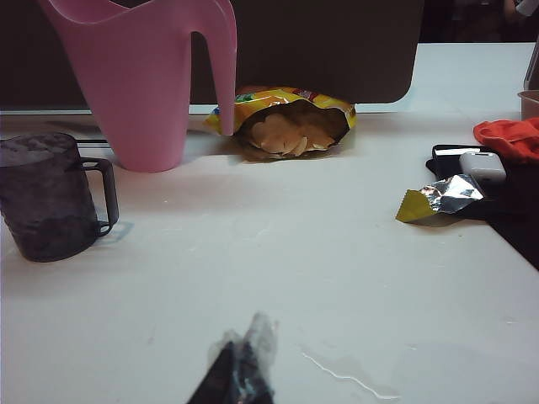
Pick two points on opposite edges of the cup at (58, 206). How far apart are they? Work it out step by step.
Physical span ≈ 11.9 cm
Opposite edges: (48, 133), (65, 257)
Span in pixels = √((65 − 48)² + (257 − 133)²) = 125 px
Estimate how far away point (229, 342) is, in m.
0.271
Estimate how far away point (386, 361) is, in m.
0.255
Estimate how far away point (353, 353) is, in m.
0.262
